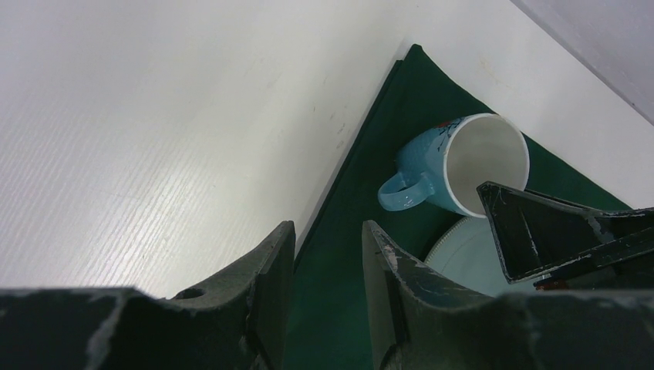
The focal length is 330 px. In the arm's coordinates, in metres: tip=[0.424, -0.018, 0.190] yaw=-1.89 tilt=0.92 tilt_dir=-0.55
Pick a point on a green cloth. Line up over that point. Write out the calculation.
Green cloth: pixel (421, 100)
Going straight down, the gripper lands at: (276, 206)
Error right in the image ≈ 0.150 m
Error up in the image ≈ 0.109 m
Image right, in the arm's axes = (cos(yaw), sin(yaw)) = (cos(-1.89), sin(-1.89)) = (-0.314, -0.949)
Image up, in the arm's axes = (-sin(yaw), cos(yaw)) = (0.949, -0.314)
Move = error right * image right + error up * image up = 0.150 * (-0.314, -0.949) + 0.109 * (0.949, -0.314) = (0.056, -0.177) m
New position = tip + move = (0.424, -0.018) + (0.056, -0.177) = (0.480, -0.195) m
Distance to move = sqrt(0.056^2 + (-0.177)^2) = 0.186 m
Lined up before the move (within 0.02 m)? 0.186 >= 0.02, so no
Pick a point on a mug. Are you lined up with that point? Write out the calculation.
Mug: pixel (470, 152)
Going straight down, the gripper lands at: (276, 206)
Error right in the image ≈ 0.170 m
Error up in the image ≈ 0.050 m
Image right, in the arm's axes = (cos(yaw), sin(yaw)) = (cos(-1.89), sin(-1.89)) = (-0.314, -0.949)
Image up, in the arm's axes = (-sin(yaw), cos(yaw)) = (0.949, -0.314)
Move = error right * image right + error up * image up = 0.170 * (-0.314, -0.949) + 0.050 * (0.949, -0.314) = (-0.006, -0.177) m
New position = tip + move = (0.424, -0.018) + (-0.006, -0.177) = (0.418, -0.195) m
Distance to move = sqrt((-0.006)^2 + (-0.177)^2) = 0.177 m
Lined up (within 0.02 m)? 0.177 >= 0.02, so no
